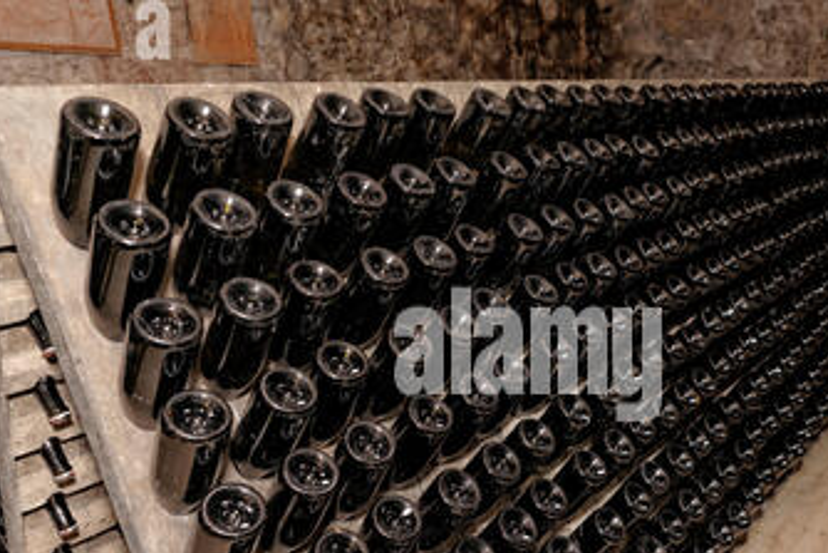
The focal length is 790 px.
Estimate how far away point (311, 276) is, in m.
1.03
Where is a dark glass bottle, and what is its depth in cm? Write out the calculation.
Location: (92, 162)
Edge pixels: (70, 241), (107, 100)
Size in the image = √((107 - 70)² + (241 - 100)²) = 146 px
Physical size ≈ 17.0 cm
Distance from the camera = focal length · physical size / size in the image = 790 · 17.0 / 146 = 92.0 cm
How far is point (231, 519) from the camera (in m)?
0.94
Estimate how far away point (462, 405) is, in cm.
119.5
